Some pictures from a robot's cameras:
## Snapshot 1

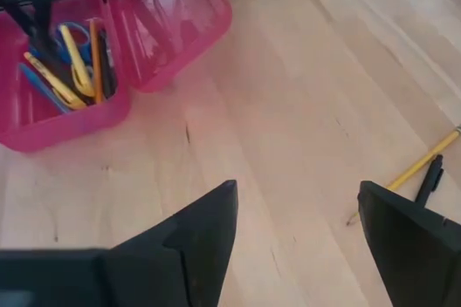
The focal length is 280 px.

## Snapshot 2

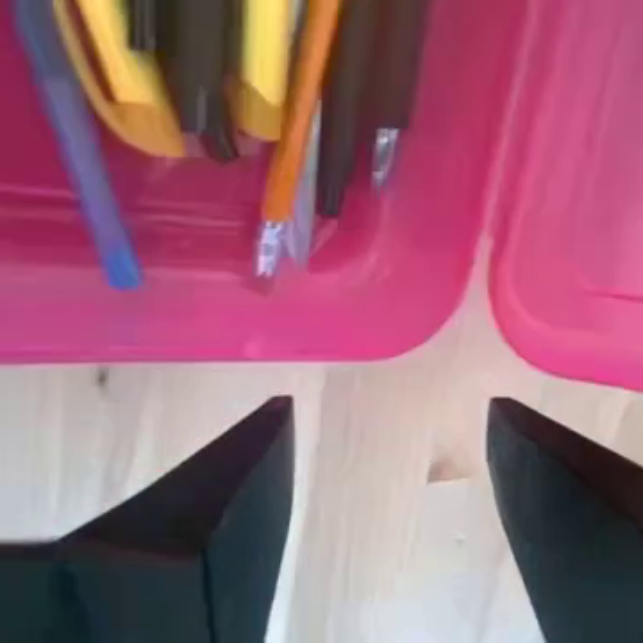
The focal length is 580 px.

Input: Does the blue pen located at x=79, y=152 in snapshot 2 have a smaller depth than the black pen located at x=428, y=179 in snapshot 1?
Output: yes
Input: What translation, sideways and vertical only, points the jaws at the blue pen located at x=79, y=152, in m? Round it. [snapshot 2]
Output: left by 0.06 / up by 0.05
